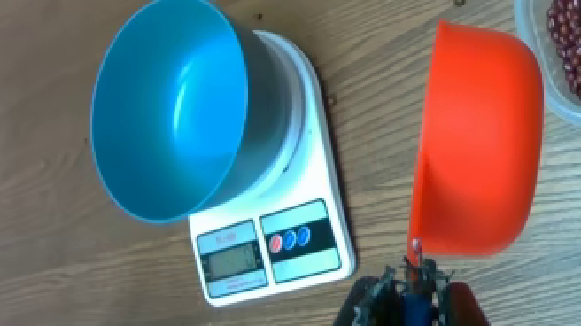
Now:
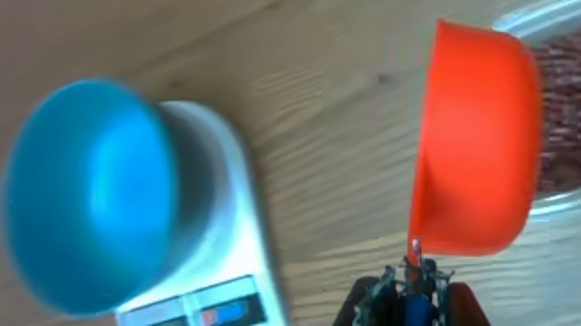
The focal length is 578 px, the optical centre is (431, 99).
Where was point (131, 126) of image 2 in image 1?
[214, 47]
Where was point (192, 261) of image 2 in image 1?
[261, 185]
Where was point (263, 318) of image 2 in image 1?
[331, 243]
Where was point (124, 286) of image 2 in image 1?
[199, 203]
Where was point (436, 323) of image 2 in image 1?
on the gripper
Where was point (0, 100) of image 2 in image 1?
[95, 39]
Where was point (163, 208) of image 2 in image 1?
[238, 131]
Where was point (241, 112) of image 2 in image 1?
[317, 43]
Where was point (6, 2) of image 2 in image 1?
out of view
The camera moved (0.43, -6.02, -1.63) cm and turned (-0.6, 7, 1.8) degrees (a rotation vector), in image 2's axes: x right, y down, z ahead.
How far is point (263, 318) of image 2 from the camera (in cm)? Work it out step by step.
Match in image 1: (331, 243)
Lens distortion: small
With the camera's turn undone = (331, 243) rotated by (0.6, -7, -1.8) degrees = (261, 245)
Parallax in y = 245 - 318 = -73 px
Pixels from centre = 245 - 99 = 146 px
Depth = (focal length × move down - pixels from centre × move ahead) / parallax = (578 × (-6.02) - 146 × (-1.63)) / (-73) = (-3479.56 - (-237.98)) / (-73) = -3241.58 / (-73) = 44.4 cm
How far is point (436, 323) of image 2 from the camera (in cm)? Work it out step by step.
Match in image 1: it moves with the camera, so can't triangulate
Depth ≈ 8.0 cm
